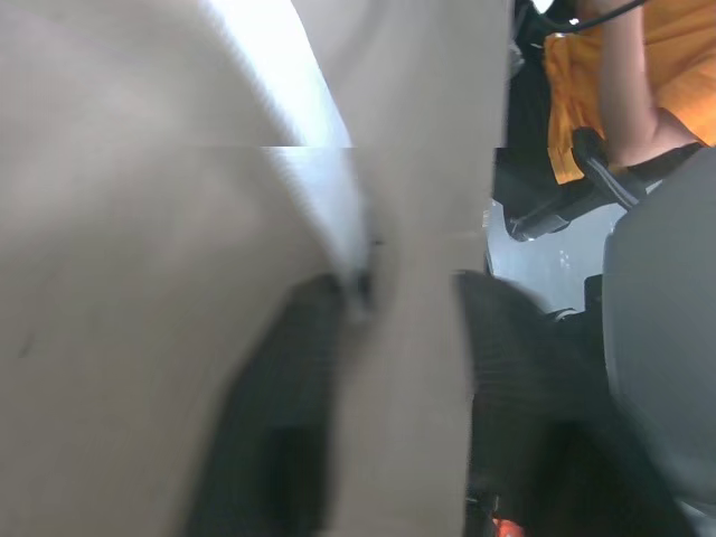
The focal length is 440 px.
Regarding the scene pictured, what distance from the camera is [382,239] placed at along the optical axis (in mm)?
110

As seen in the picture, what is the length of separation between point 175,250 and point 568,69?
948mm

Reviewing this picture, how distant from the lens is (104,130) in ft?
0.291

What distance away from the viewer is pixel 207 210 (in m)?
0.092

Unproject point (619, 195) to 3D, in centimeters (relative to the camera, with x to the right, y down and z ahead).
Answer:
(47.3, -13.6, 79.4)

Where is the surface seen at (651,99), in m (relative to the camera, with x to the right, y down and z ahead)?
(0.486, -0.285, 0.724)

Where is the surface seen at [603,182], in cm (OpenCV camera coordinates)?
(44.9, -16.0, 80.3)

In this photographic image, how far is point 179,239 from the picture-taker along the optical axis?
0.088m

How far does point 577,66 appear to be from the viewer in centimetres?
82.8

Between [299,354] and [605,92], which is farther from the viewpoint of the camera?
[605,92]

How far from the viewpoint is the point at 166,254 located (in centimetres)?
8.5

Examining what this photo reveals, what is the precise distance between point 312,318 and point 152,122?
0.186ft

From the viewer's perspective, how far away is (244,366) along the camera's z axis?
0.221 feet

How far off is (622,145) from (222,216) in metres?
0.857

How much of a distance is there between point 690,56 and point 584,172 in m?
0.227

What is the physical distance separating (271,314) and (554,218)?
915 mm

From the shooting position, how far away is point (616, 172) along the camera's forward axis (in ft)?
2.615

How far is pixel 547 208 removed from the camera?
89.2cm

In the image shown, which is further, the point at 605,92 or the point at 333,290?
the point at 605,92
